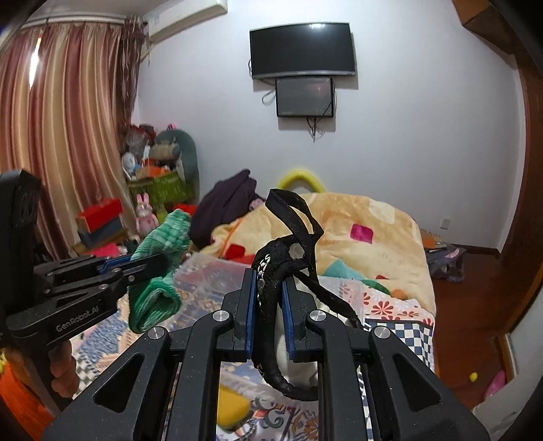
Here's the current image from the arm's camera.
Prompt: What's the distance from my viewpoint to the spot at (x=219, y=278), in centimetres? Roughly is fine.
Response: Its depth is about 33 cm.

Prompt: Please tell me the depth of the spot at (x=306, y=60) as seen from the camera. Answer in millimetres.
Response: It's 1074 mm away.

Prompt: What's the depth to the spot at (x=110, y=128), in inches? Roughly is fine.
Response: Approximately 53 in.

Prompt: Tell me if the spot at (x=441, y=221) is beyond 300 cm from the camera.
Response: No.

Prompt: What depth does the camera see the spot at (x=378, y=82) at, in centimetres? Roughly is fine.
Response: I'd say 104 cm.

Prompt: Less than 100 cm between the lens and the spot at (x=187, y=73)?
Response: No.

